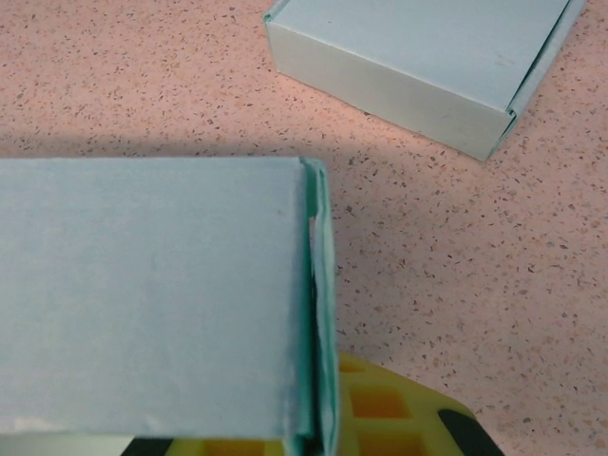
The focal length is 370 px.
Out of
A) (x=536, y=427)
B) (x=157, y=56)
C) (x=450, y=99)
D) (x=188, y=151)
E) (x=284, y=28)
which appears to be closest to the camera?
(x=536, y=427)

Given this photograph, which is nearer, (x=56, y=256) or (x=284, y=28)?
(x=56, y=256)

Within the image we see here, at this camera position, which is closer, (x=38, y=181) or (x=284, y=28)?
(x=38, y=181)

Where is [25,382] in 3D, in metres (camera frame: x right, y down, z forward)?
(-0.039, 0.021, 0.051)

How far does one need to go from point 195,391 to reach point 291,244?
26 mm

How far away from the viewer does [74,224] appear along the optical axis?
63mm

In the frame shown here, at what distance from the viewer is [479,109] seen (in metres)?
0.184

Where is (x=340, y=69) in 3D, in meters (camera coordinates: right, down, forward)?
(0.021, -0.095, 0.217)

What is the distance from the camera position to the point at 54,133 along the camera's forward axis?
0.844ft

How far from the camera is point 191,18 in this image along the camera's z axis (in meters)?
0.285

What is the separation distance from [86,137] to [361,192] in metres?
0.191

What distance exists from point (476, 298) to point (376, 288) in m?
0.050

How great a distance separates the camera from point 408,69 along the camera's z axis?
0.632ft

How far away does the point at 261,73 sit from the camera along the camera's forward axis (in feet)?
0.844

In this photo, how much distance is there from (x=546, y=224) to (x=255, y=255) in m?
0.194

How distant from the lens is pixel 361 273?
7.82 inches

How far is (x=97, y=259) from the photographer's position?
6.1cm

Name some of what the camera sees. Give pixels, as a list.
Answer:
- doubled-over side wall (319, 313)
